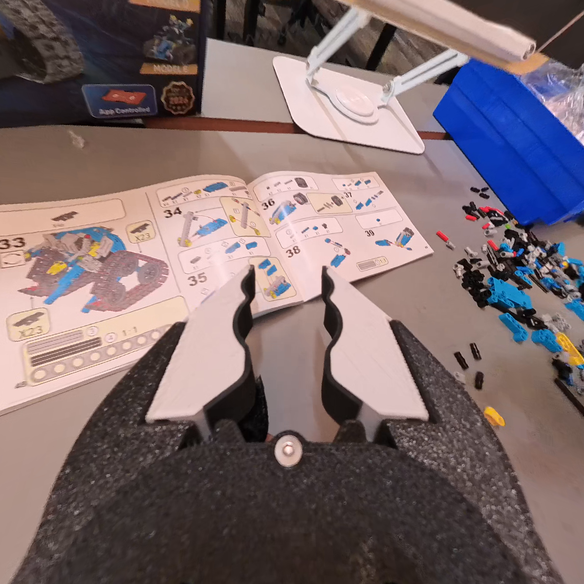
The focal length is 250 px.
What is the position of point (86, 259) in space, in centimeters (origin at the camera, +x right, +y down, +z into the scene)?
(-13.5, -2.1, 16.1)

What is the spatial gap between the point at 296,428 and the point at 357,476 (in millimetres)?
128

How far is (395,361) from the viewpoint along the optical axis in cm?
7.7

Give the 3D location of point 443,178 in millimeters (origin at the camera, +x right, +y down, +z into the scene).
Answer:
(229, -171, 371)

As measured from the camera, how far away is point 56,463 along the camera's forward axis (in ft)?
0.399

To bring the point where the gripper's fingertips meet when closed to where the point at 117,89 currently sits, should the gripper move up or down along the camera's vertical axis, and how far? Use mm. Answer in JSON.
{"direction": "up", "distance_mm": 150}

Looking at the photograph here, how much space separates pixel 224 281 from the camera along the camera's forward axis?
17.2 centimetres

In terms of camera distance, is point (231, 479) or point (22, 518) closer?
point (231, 479)

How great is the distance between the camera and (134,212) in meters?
0.181

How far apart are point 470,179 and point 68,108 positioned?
0.510 metres

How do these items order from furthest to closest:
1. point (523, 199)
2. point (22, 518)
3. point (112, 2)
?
point (523, 199)
point (112, 2)
point (22, 518)

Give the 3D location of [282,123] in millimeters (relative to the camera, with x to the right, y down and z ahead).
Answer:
(-12, -207, 300)

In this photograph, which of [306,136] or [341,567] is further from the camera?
[306,136]

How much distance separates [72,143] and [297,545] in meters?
0.285

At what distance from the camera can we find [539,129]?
33.6cm

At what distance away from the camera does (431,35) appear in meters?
0.231

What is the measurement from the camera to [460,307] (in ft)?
0.865

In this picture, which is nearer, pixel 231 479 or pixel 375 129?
pixel 231 479

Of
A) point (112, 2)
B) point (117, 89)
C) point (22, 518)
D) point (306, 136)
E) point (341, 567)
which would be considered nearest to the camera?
point (341, 567)

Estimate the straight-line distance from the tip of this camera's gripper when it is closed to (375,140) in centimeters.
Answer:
30.3

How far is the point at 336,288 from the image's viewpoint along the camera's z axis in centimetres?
11.3

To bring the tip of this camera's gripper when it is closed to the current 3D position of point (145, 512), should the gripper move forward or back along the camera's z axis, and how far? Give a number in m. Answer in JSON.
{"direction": "back", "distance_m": 0.110}

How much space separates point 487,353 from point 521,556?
260 millimetres

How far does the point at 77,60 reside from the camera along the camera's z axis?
6.76 inches

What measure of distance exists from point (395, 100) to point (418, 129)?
0.219 ft

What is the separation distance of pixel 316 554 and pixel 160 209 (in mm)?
207

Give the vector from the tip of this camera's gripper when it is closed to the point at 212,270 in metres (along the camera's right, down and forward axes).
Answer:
(-0.056, -0.001, 0.021)
